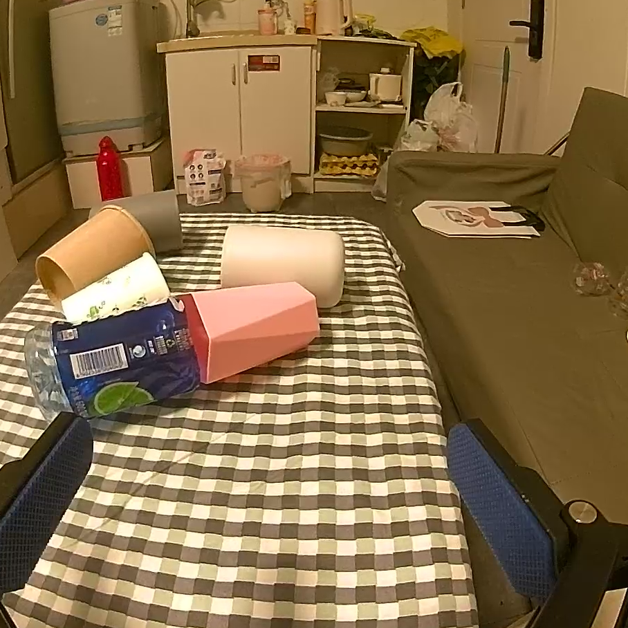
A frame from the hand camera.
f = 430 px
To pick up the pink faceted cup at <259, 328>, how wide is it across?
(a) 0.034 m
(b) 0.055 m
b

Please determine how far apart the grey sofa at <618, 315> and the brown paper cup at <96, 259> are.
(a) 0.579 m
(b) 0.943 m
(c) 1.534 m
b

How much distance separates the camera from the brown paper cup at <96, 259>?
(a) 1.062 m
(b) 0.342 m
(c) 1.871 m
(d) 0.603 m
b

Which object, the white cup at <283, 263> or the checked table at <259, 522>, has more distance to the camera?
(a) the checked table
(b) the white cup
b

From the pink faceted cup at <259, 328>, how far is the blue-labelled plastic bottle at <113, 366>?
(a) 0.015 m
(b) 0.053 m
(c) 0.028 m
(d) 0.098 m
d

